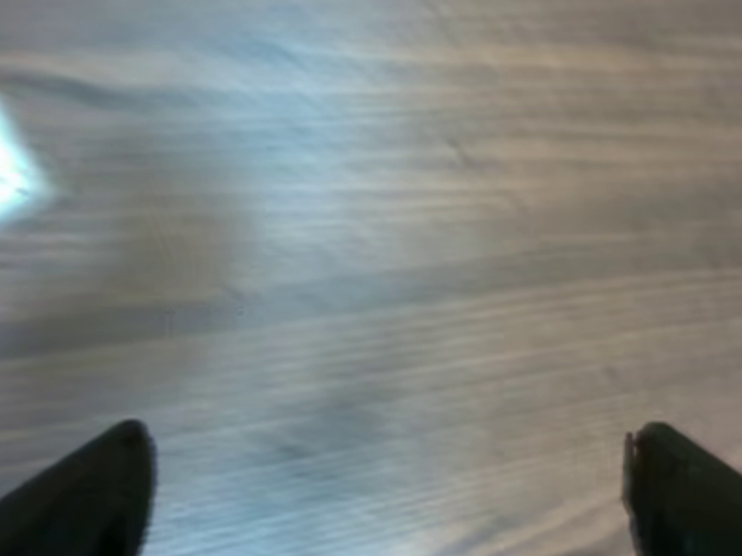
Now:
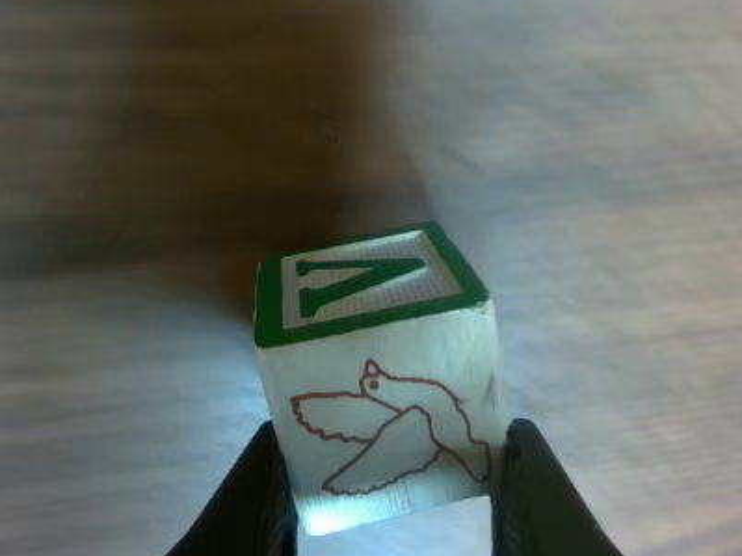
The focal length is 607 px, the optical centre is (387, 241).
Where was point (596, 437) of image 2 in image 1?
[331, 472]
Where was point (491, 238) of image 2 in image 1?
[241, 332]
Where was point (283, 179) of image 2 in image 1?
[115, 300]
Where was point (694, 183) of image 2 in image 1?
[355, 296]
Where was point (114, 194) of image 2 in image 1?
[13, 310]
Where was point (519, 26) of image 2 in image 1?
[243, 217]
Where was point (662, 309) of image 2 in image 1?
[355, 375]
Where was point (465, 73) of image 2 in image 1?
[216, 240]
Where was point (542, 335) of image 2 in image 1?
[281, 395]
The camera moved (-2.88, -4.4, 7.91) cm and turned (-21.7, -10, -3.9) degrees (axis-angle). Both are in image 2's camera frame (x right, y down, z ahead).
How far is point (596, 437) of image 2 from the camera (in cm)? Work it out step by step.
In image 1: (331, 472)
Lens distortion: small
With the camera's turn undone = (331, 472) rotated by (21.7, 10, 3.9) degrees = (432, 231)
Parallax in y = 231 − 437 = -206 px
Pixels from centre = 231 − 241 = -10 px
Depth = (focal length × move down − pixels from centre × move ahead) / parallax = (607 × (-4.4) − (-10) × 7.91) / (-206) = (-2670.8 − (-79.1)) / (-206) = -2591.7 / (-206) = 12.6 cm
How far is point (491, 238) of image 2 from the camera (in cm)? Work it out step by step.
In image 1: (241, 332)
Lens distortion: small
With the camera's turn undone = (241, 332) rotated by (21.7, 10, 3.9) degrees = (351, 93)
Parallax in y = 93 − 238 = -145 px
Pixels from centre = 93 − 241 = -148 px
Depth = (focal length × move down − pixels from centre × move ahead) / parallax = (607 × (-4.4) − (-148) × 7.91) / (-145) = (-2670.8 − (-1170.68)) / (-145) = -1500.12 / (-145) = 10.3 cm
